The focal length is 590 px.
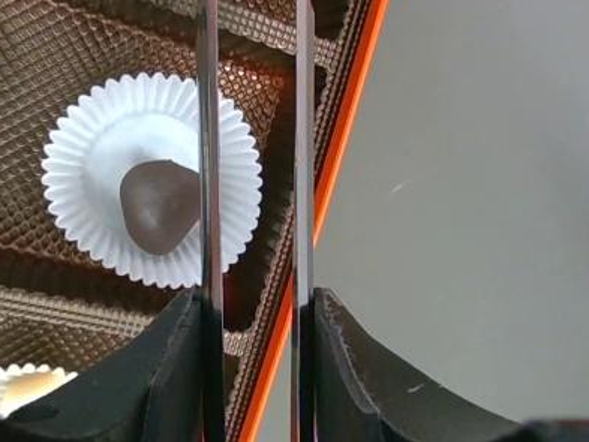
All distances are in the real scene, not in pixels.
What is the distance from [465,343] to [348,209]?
9.8 centimetres

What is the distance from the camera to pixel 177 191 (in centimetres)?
20.8

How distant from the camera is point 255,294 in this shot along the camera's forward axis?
0.204 m

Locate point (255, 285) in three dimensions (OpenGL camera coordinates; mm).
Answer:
(-14, -23, -205)

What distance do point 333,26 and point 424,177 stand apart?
100mm

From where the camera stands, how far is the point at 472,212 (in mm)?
284

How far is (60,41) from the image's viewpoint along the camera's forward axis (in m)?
0.193

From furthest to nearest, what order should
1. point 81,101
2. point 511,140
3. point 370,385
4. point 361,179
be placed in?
point 511,140
point 361,179
point 81,101
point 370,385

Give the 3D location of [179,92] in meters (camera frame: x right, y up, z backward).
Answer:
(-0.039, 0.043, -0.195)

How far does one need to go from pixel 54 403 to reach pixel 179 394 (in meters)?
0.017

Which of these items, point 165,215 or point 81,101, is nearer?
point 81,101

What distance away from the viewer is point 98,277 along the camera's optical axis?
0.199 m

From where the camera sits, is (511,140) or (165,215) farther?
(511,140)

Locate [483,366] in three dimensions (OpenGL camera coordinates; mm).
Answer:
(96, -74, -305)

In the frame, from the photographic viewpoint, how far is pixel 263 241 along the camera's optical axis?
0.207 meters

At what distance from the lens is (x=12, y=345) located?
0.205 meters

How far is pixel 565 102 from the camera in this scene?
0.291 meters

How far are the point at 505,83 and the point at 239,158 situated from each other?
0.470ft

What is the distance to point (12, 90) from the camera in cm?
19.1

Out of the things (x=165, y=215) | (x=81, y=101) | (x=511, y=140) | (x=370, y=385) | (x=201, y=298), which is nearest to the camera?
(x=370, y=385)

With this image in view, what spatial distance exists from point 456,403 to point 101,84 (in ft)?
0.540

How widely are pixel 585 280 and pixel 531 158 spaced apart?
78 mm

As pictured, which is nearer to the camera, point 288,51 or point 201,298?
point 201,298
